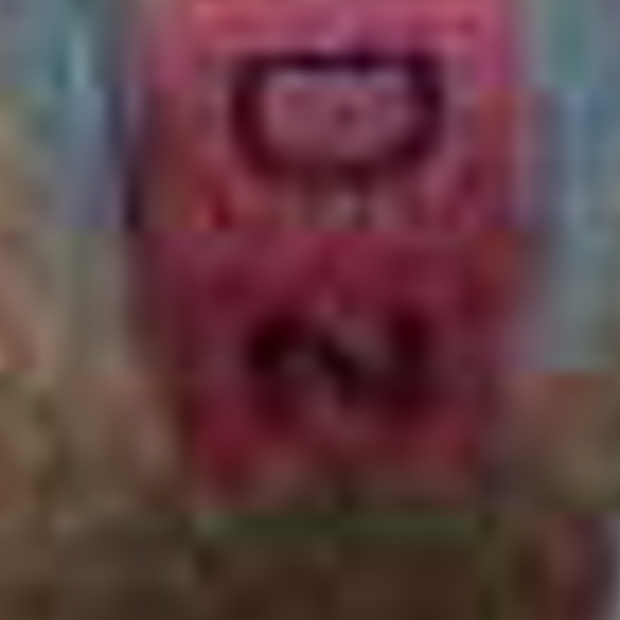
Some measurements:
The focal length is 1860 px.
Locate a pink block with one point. (345, 256)
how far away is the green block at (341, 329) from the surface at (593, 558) Not in the image
